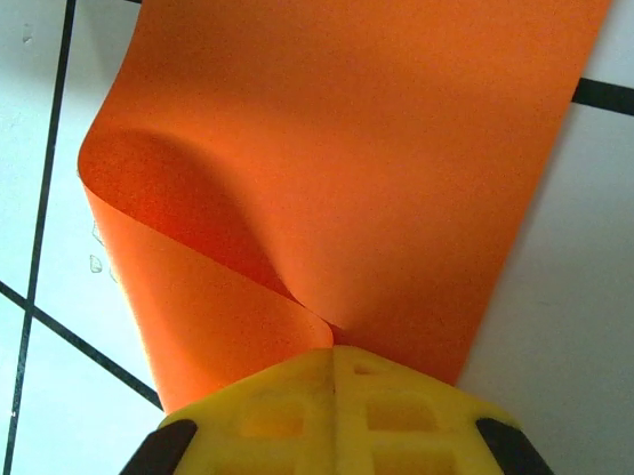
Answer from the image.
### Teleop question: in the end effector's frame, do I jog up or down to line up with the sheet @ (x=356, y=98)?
Up.

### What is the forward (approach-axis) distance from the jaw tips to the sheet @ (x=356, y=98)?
20 mm.

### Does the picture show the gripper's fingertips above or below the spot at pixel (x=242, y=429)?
Above.

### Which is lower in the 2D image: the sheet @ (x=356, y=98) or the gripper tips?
The gripper tips.

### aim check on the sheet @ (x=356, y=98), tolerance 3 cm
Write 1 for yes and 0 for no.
0

